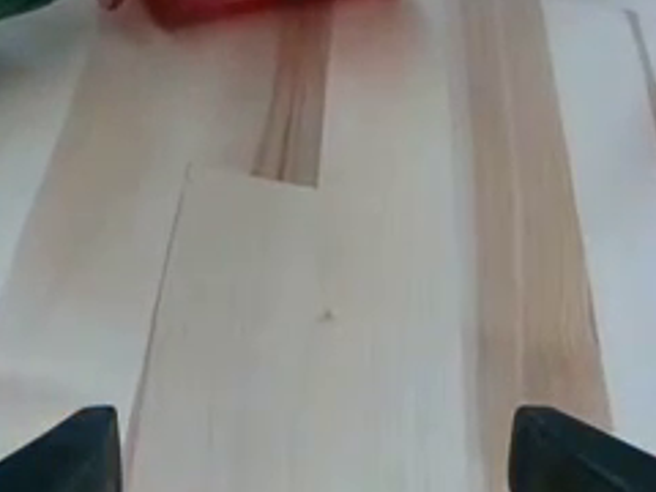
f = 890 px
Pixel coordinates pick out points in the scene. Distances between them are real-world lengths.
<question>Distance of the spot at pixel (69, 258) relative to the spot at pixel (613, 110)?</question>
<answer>21.9 centimeters</answer>
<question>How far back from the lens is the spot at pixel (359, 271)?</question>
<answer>27.7 centimeters</answer>
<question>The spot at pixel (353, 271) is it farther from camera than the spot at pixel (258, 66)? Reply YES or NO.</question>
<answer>NO</answer>
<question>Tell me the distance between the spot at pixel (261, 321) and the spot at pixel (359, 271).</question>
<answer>3.8 centimeters</answer>
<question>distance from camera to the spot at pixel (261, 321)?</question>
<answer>25.6 centimeters</answer>
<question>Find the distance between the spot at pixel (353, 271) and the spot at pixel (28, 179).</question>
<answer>10.6 centimeters</answer>
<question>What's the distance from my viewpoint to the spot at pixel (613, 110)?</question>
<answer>35.8 centimeters</answer>
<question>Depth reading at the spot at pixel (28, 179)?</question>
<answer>27.3 centimeters</answer>
